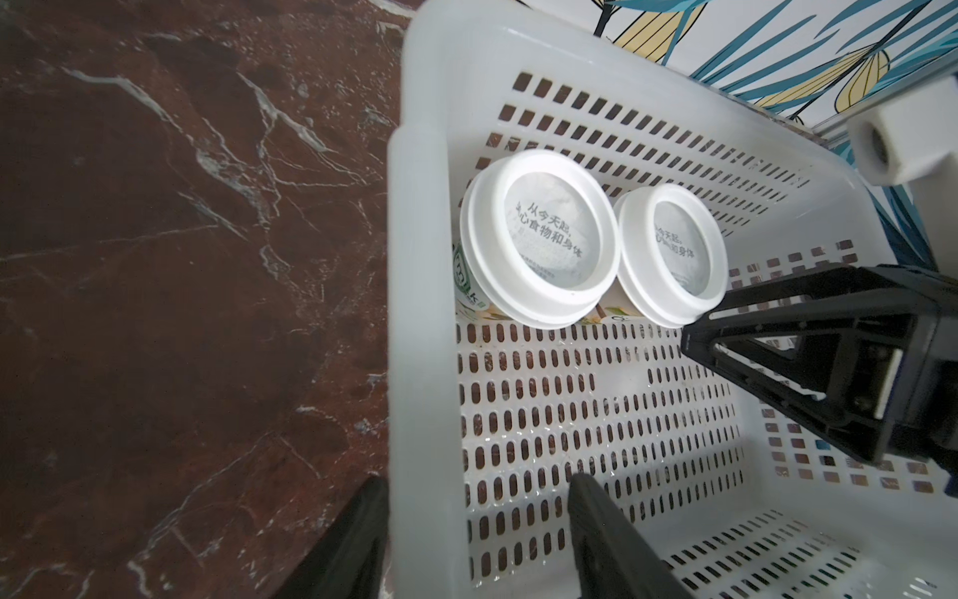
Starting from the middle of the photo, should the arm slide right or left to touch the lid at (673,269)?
right
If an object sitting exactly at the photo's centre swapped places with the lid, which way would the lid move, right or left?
left
